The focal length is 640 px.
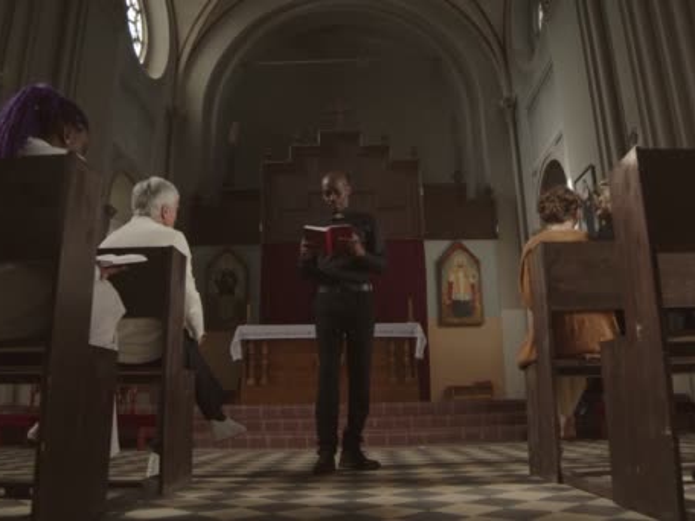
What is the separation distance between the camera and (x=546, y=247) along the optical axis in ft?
10.1

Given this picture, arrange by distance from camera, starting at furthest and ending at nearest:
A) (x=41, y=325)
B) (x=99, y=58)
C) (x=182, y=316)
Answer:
(x=99, y=58)
(x=182, y=316)
(x=41, y=325)

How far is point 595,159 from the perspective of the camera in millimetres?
8375

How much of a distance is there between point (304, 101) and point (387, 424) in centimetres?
1008

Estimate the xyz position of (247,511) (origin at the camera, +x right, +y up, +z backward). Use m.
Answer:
(-0.35, -0.87, -2.22)

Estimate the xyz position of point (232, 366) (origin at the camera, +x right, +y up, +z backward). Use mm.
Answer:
(-2157, -1986, -12006)

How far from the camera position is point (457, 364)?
11971mm

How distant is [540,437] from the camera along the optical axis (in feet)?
10.2

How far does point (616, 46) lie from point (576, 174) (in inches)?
74.3

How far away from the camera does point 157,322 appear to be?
3.01 meters

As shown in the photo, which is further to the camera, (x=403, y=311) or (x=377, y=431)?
(x=403, y=311)

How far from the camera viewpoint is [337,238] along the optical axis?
3.34 m

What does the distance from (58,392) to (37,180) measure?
608 mm

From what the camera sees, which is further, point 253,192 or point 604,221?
point 253,192

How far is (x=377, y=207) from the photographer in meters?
12.2

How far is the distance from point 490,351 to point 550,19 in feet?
19.2

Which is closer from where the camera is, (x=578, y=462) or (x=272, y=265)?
(x=578, y=462)

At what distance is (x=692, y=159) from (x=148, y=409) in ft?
23.6

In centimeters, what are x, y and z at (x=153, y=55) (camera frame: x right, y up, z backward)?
(-384, 405, -1265)

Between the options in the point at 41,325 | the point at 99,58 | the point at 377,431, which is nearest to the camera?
the point at 41,325

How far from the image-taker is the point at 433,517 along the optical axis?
2.05 metres

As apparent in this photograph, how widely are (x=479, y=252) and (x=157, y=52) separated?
747cm

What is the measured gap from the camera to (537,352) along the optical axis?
10.4ft
